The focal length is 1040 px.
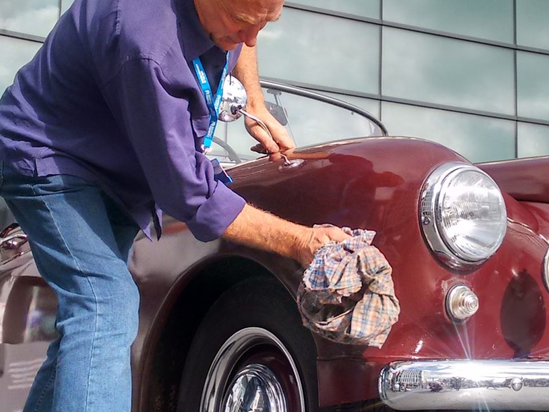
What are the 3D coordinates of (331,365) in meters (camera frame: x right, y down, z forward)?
(0.13, 0.35, 2.31)

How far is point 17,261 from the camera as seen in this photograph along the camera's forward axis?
3.91 metres

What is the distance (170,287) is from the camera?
289 cm

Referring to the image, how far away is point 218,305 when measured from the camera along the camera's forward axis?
2775 mm

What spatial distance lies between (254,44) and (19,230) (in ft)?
6.23

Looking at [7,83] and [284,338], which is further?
[7,83]

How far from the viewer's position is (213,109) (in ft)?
8.28

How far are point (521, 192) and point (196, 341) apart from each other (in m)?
0.96

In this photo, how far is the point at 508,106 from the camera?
14.0 meters

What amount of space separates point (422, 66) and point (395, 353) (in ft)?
38.3

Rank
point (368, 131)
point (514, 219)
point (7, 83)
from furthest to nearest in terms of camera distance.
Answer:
point (7, 83), point (368, 131), point (514, 219)

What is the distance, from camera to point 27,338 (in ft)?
12.1

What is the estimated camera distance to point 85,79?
2401mm

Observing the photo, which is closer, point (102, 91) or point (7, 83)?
point (102, 91)

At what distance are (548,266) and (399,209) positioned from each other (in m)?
0.42

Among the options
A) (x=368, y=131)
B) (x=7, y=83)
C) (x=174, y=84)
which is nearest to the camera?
(x=174, y=84)

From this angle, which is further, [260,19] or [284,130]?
[284,130]

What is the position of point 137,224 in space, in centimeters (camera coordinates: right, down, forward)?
(-33, 4, 256)

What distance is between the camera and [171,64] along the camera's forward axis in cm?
218

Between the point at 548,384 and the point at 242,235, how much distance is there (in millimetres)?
720

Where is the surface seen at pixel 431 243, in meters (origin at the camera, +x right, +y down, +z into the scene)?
(0.36, 0.09, 2.37)

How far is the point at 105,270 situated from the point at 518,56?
12613 mm

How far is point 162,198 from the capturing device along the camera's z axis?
2211mm
